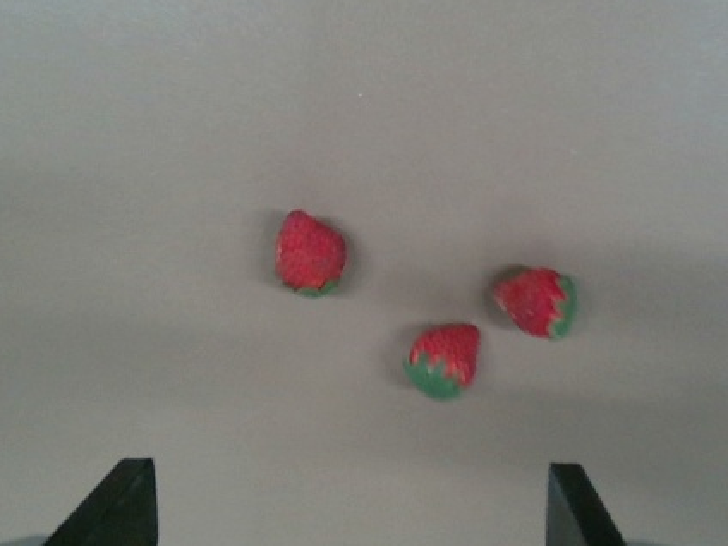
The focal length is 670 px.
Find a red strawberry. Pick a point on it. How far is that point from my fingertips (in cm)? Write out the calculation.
Where the fingertips would meet: pixel (358, 476), depth ≈ 16.4 cm
Red strawberry: pixel (308, 248), depth ≈ 28.5 cm
Forward = object depth - fingertip depth = 28.5 - 16.4 = 12.1 cm
Right of the fingertips ≈ -3.0 cm
Down from the fingertips ≈ -5.4 cm
Straight-line distance = √(forward² + right² + down²) = √(12.1² + (-3.0)² + (-5.4)²) = 13.6 cm
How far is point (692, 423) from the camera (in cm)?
32.4
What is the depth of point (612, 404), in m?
0.322
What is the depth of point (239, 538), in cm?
33.7
